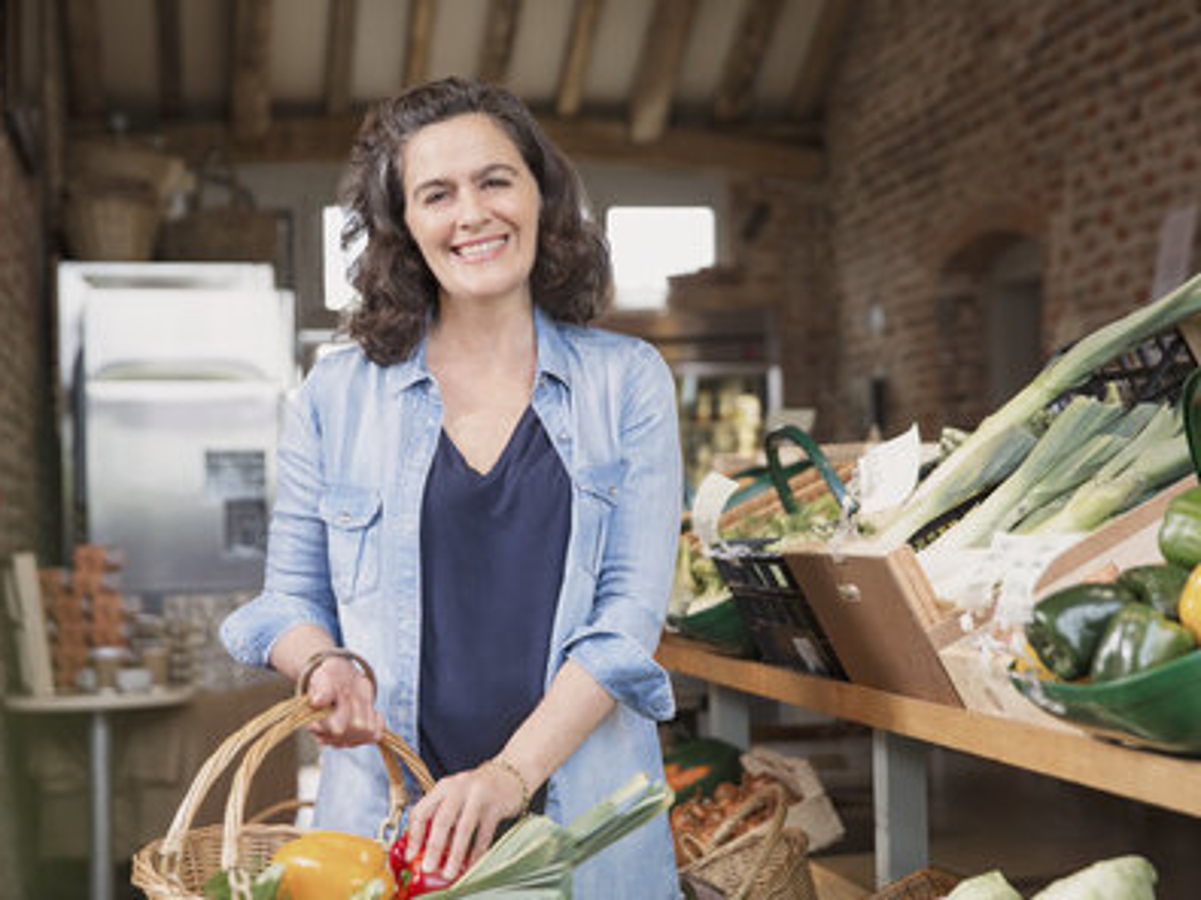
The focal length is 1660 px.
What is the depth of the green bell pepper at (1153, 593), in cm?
147.3
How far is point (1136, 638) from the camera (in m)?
1.390
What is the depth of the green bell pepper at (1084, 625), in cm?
146.9
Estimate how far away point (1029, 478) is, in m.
2.117
